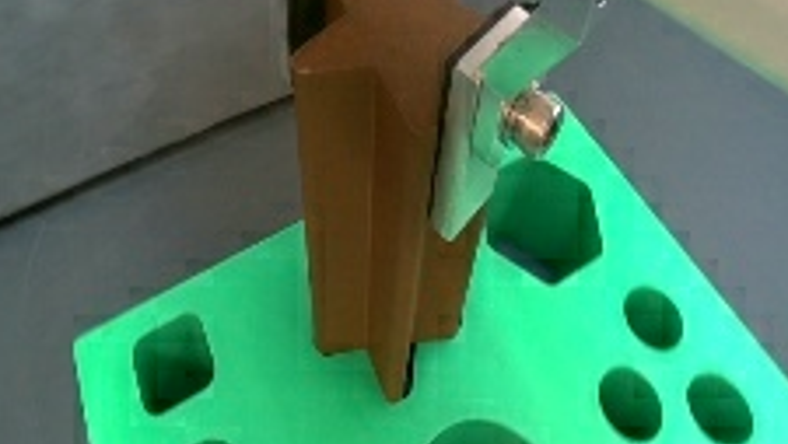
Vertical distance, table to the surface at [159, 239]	0.0 centimeters.
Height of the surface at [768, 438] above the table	4.8 centimeters.
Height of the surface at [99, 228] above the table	0.0 centimeters.
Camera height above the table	22.5 centimeters.
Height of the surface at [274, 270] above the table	4.7 centimeters.
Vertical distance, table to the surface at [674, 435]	4.7 centimeters.
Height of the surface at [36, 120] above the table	2.8 centimeters.
